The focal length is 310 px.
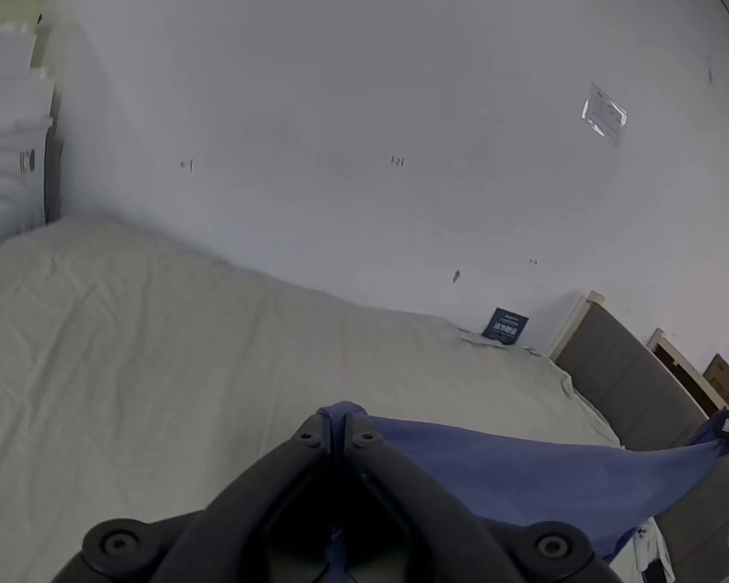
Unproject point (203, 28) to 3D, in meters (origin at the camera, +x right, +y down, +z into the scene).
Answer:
(-0.477, -0.816, 0.633)

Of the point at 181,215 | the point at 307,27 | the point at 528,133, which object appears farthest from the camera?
the point at 181,215

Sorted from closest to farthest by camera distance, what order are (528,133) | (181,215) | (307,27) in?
(307,27)
(528,133)
(181,215)

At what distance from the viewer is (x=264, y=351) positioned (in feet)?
2.15

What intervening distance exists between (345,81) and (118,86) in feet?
2.62

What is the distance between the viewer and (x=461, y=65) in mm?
747

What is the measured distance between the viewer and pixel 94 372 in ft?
1.32

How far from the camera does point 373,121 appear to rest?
32.51 inches

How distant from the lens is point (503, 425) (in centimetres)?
70.0

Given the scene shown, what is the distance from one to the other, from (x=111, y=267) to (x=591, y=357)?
5.255ft

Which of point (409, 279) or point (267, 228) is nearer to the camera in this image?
point (267, 228)

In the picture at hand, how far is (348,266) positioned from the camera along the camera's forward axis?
1.03m

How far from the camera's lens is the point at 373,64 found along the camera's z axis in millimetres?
744

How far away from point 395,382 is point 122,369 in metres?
0.59

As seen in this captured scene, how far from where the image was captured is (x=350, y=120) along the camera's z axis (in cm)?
81.9

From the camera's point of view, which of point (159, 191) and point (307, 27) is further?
point (159, 191)

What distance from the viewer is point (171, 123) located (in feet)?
2.53

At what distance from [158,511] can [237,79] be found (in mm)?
1047

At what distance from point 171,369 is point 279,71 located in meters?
0.84

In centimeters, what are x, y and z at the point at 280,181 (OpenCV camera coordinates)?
(-25.6, -34.0, 89.1)

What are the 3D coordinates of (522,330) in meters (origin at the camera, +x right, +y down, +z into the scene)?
(0.665, 0.166, 1.198)

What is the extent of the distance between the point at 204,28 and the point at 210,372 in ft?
3.27
